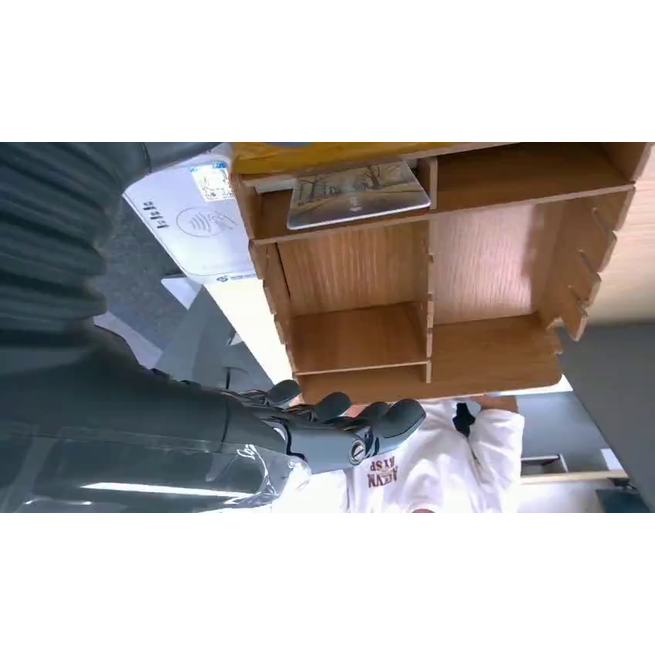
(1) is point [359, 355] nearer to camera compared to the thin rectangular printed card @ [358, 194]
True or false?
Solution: false
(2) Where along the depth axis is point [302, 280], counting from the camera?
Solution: From the lens, point [302, 280] is about 24.8 cm away.
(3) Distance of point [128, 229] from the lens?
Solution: Along the camera's viewing axis, point [128, 229] is 123.4 cm out.
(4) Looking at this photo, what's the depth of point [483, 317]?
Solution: The z-distance from the camera to point [483, 317] is 27.1 cm.
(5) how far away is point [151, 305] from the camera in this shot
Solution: From the viewpoint of this photo, point [151, 305] is 166.2 cm away.
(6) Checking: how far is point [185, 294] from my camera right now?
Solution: The camera is separated from point [185, 294] by 154.1 cm.
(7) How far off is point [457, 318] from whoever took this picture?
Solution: The photo places point [457, 318] at a depth of 27.1 cm.
